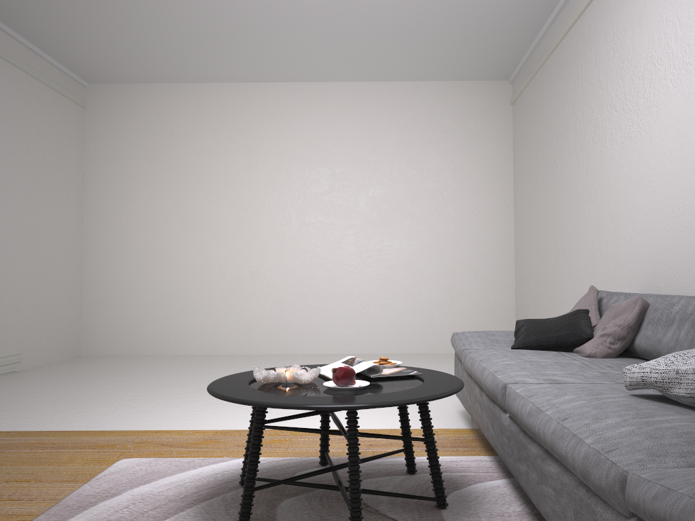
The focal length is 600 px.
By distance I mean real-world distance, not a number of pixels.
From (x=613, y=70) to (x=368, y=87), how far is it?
3.54 metres

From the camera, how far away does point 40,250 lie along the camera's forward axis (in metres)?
6.17

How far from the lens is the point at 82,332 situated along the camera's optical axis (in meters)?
7.03

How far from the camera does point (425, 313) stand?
23.0 ft

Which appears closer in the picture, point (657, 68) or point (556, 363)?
point (556, 363)

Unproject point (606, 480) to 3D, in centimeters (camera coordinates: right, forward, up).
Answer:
(49, 125, -46)

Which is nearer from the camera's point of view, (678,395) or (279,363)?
(678,395)

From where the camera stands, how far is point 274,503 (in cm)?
218

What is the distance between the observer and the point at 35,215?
20.0ft

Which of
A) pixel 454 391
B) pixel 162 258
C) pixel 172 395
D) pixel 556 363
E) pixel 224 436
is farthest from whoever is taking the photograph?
pixel 162 258

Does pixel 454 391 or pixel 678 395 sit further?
pixel 454 391

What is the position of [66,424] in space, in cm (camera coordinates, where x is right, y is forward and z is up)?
(-179, 354, -96)

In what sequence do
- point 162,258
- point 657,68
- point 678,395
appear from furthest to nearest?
point 162,258 > point 657,68 > point 678,395

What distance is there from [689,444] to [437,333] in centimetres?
574

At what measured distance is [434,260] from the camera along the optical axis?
7.05m

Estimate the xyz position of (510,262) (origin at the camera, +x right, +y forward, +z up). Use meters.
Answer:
(1.62, 7.04, -0.01)

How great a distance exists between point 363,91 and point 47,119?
3446 mm

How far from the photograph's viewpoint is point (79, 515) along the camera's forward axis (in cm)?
207

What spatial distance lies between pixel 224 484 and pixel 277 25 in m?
4.43

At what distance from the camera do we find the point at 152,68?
6.64m

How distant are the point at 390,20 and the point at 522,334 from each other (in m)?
3.51

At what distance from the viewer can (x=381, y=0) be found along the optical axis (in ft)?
16.7

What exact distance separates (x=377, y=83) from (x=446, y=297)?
8.72 ft
